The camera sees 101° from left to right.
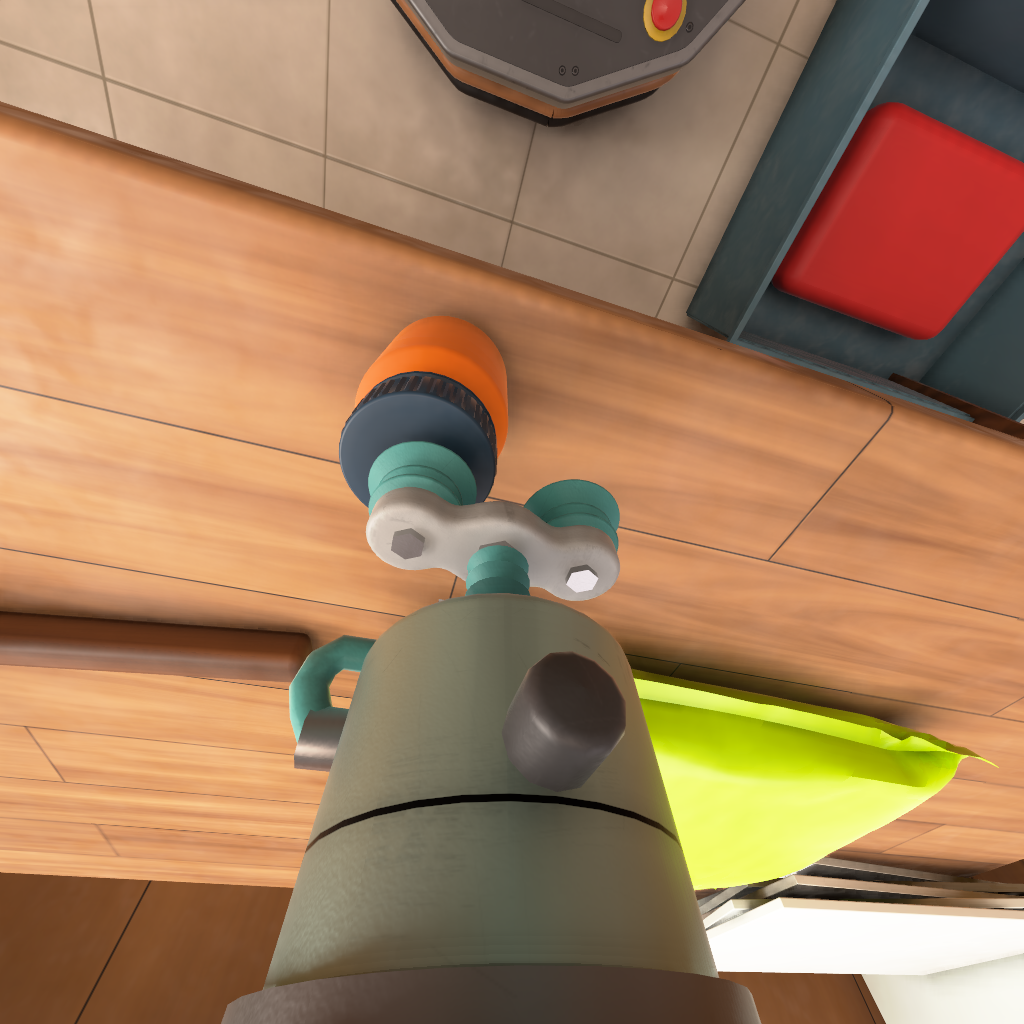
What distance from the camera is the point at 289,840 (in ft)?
1.86

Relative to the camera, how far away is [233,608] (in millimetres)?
305

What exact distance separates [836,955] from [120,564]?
1.24 meters

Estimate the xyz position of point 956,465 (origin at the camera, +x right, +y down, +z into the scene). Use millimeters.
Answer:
(262, -27, 248)

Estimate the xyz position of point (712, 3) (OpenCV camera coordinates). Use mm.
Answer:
(224, -569, 470)

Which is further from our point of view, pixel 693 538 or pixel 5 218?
pixel 693 538

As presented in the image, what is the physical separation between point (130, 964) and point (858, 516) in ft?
4.71

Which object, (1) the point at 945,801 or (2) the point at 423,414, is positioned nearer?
(2) the point at 423,414

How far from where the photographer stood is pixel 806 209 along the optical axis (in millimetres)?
600

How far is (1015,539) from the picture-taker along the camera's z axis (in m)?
0.28

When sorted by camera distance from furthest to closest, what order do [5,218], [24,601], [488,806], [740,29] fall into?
[740,29], [24,601], [5,218], [488,806]

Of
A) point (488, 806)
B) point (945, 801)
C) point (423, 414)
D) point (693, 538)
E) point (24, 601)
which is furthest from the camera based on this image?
point (945, 801)

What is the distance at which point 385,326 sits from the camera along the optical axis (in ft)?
0.65

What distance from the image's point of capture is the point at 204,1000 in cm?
82.2

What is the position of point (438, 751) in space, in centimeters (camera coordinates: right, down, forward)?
(-0.9, 2.8, 4.9)

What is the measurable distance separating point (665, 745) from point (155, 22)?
116.7 cm

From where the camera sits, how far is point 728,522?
0.27 metres

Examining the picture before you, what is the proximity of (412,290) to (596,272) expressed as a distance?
31.01 inches

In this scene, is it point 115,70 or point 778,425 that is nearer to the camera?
point 778,425

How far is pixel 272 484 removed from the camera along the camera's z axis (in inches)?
9.66

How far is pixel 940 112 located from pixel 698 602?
40.40 inches

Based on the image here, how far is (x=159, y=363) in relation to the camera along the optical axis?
0.671 ft

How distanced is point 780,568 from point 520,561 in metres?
0.26
